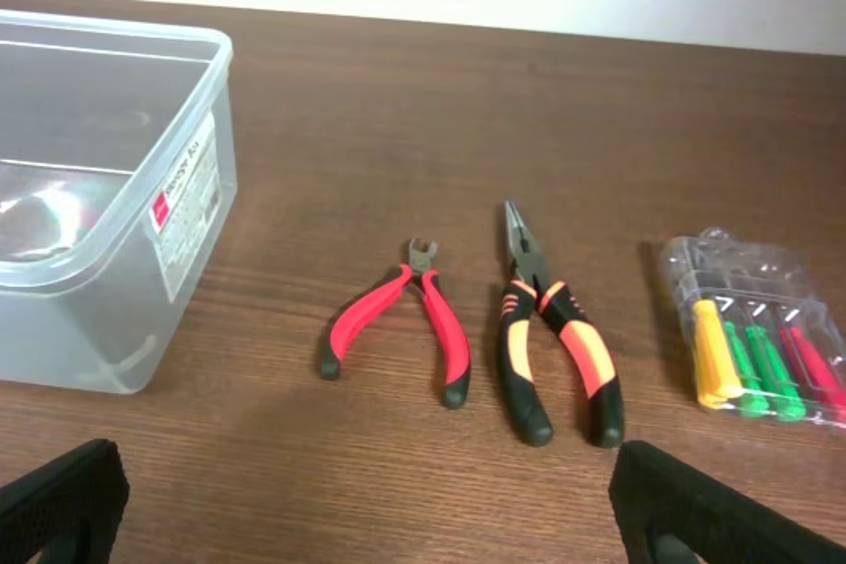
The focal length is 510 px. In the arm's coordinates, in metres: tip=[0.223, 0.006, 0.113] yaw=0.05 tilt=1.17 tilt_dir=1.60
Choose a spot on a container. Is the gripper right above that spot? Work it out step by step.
Container: pixel (776, 370)
Spot straight below the gripper: below the picture
Gap right in the picture ≈ 0.203 m
Gap up in the picture ≈ 0.097 m
Picture right, in the arm's axes = (cos(yaw), sin(yaw)) = (cos(0.05), sin(0.05)) = (0.999, 0.050)
Picture up, in the arm's axes = (-sin(yaw), cos(yaw)) = (-0.050, 0.999)
Move = gap right * picture right + gap up * picture up = 0.203 * (0.999, 0.050) + 0.097 * (-0.050, 0.999) = (0.198, 0.107) m
New position = tip + move = (0.223, 0.006) + (0.198, 0.107) = (0.421, 0.113) m
Distance to move = sqrt(0.198^2 + 0.107^2) = 0.225 m
Lined up (within 0.02 m)? 0.225 >= 0.02, so no
